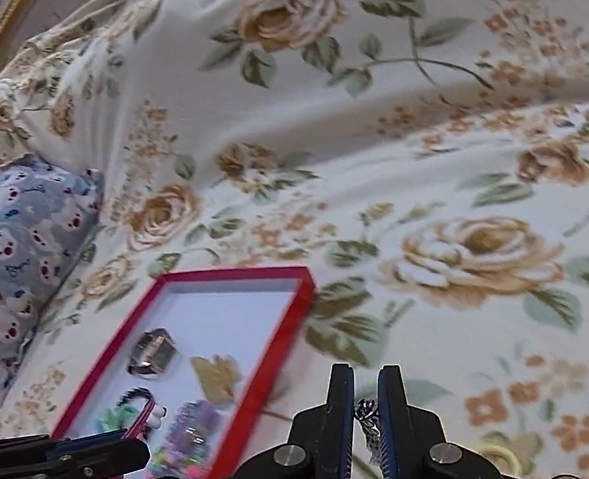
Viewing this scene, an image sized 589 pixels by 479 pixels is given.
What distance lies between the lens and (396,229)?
0.393 m

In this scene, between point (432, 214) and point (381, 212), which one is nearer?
point (432, 214)

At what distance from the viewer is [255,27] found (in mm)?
556

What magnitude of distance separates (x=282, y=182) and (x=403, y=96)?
218 mm

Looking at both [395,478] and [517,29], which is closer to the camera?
[395,478]

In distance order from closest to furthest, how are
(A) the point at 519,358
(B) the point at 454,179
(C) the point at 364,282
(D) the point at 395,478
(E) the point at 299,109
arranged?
1. (D) the point at 395,478
2. (A) the point at 519,358
3. (C) the point at 364,282
4. (B) the point at 454,179
5. (E) the point at 299,109

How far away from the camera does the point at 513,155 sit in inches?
15.38

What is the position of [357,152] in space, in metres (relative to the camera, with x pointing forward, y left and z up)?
(0.559, -0.087, 0.124)

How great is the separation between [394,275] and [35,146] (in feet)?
3.126

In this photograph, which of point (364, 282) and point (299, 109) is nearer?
point (364, 282)

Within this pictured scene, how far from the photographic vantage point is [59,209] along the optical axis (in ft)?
2.524

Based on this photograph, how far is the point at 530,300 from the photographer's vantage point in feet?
0.823

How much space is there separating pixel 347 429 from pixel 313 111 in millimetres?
525

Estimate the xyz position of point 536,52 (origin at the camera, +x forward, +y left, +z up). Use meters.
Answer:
(0.402, -0.293, 0.246)

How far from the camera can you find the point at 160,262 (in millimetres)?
623

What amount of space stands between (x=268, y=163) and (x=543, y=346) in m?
0.490

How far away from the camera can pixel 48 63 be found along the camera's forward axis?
895 mm

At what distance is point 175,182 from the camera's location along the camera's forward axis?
2.254 feet

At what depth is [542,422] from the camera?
179mm

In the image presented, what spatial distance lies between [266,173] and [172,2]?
0.358 metres

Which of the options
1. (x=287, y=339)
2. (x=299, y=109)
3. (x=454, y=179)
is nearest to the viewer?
(x=287, y=339)

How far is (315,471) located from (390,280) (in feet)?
0.930

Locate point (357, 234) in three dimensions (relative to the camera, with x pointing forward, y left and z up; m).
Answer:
(0.420, -0.066, 0.005)
